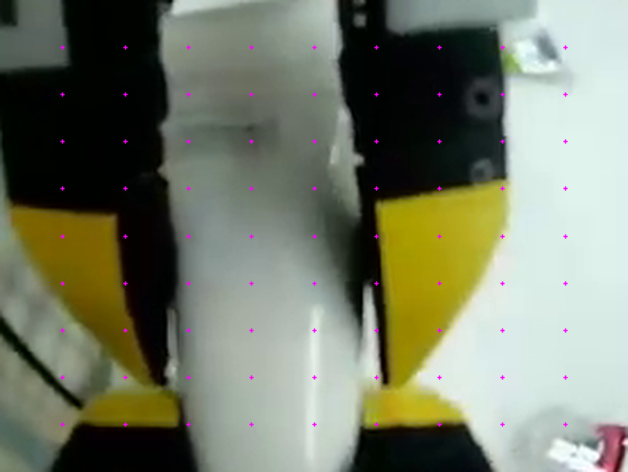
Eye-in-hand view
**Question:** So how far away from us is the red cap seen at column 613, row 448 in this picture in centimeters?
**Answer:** 19.1

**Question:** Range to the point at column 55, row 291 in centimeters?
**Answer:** 7.7

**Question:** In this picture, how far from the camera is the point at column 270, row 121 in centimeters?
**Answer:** 10.2

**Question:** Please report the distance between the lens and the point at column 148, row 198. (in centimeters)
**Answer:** 7.7

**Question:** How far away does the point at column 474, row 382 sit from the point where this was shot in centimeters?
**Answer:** 24.6

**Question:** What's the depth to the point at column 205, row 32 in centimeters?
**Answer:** 11.5

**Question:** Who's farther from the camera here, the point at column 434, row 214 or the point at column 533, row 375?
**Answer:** point at column 533, row 375

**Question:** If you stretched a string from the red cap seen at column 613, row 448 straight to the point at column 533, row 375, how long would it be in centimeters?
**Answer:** 6.9

